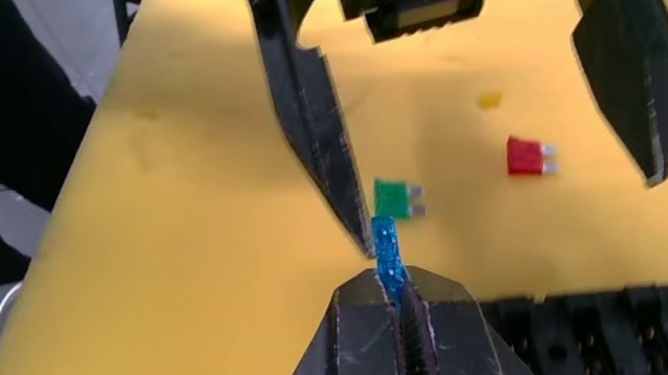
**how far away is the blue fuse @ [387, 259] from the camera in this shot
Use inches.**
3.9 in

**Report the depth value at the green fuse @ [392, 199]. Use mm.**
215 mm

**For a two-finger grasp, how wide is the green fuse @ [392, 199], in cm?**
1.7 cm

